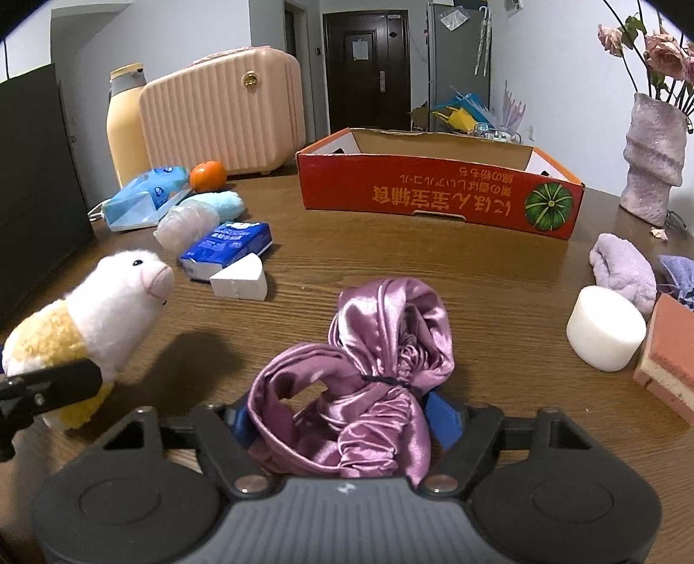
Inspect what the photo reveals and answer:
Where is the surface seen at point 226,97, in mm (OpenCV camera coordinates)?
(-201, -356, 417)

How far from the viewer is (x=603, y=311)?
16.1 cm

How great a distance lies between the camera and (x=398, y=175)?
0.315m

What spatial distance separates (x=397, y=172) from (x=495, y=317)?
18.9cm

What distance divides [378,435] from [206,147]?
56.9cm

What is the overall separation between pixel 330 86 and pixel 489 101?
2.581m

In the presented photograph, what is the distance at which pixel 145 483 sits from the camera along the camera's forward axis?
4.8 centimetres

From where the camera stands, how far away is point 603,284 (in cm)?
21.2

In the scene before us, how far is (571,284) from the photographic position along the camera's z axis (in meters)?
0.238

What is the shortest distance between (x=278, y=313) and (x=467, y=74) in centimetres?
302.1

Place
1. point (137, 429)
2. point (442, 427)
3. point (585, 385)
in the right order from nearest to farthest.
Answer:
point (137, 429) < point (442, 427) < point (585, 385)

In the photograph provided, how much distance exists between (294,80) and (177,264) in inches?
16.21

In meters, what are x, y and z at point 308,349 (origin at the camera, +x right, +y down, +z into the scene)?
(-0.015, 0.014, 0.120)

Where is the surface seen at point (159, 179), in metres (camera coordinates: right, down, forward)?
(-0.287, -0.203, 0.401)

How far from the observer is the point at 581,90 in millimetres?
791

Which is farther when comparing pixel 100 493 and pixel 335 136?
pixel 335 136

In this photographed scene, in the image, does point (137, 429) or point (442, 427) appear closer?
point (137, 429)

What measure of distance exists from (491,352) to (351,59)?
4855mm

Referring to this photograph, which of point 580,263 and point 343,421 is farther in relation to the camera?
point 580,263

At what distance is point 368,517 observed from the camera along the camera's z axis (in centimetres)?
4.8

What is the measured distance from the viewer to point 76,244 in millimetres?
367

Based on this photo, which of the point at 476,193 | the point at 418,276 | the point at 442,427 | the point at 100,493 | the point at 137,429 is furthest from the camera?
the point at 476,193

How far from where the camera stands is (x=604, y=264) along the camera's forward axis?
0.743ft
